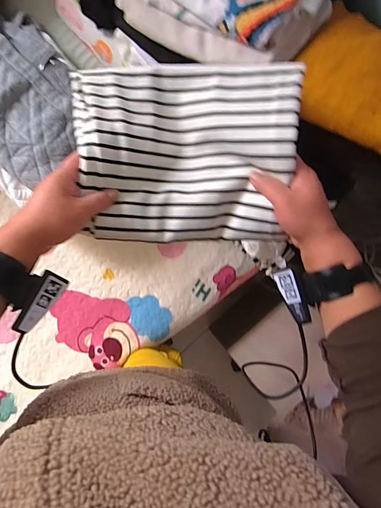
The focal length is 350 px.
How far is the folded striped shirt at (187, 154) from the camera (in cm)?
40.9
